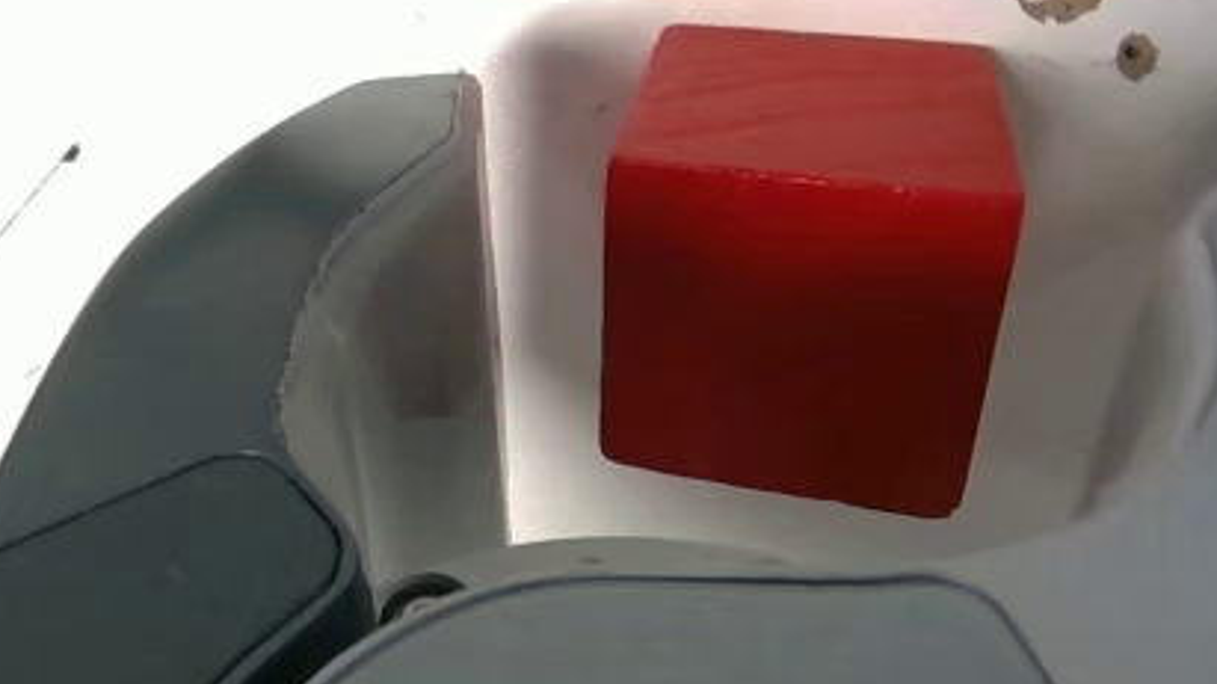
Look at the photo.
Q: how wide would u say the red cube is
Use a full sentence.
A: The red cube is roughly 1.5 in across.
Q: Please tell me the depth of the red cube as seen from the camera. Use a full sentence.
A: The red cube has a depth from the camera of 4.5 in.
